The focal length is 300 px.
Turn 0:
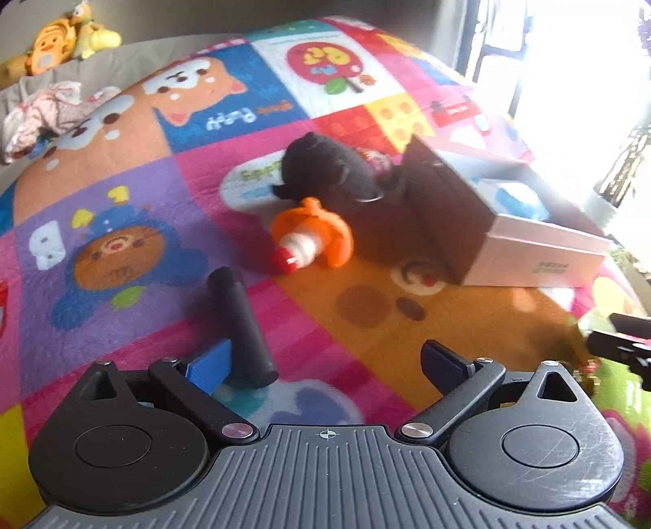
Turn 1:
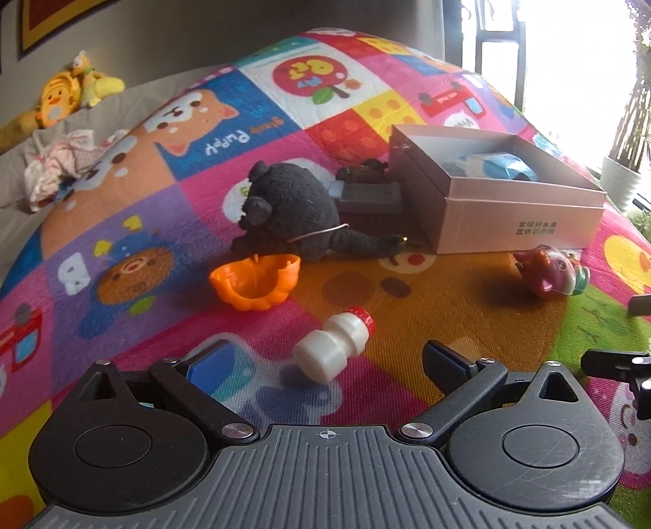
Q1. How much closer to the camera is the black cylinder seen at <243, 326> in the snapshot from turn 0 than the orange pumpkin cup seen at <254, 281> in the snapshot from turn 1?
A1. 0.047 m

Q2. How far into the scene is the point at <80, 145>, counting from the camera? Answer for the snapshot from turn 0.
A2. approximately 0.234 m

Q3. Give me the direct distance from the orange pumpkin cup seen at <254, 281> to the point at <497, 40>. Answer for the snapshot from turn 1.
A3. approximately 3.379 m

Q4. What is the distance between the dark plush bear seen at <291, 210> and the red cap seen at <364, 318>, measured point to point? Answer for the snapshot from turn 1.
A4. approximately 0.088 m

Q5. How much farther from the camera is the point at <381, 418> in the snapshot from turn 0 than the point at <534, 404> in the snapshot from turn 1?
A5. 0.082 m

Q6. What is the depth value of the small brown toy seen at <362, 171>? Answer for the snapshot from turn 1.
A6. approximately 0.339 m

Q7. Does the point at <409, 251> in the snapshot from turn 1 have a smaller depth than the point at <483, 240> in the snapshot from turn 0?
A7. nope

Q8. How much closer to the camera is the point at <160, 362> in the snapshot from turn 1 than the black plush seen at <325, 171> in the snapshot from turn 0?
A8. 0.140 m

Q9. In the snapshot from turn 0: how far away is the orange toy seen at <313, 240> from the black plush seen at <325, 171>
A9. approximately 0.060 m

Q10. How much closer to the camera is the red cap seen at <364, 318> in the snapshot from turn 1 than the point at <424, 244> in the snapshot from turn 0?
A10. 0.106 m

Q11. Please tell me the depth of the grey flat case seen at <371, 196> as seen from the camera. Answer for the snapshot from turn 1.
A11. approximately 0.307 m

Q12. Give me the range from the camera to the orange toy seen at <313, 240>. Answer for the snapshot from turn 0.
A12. approximately 0.213 m

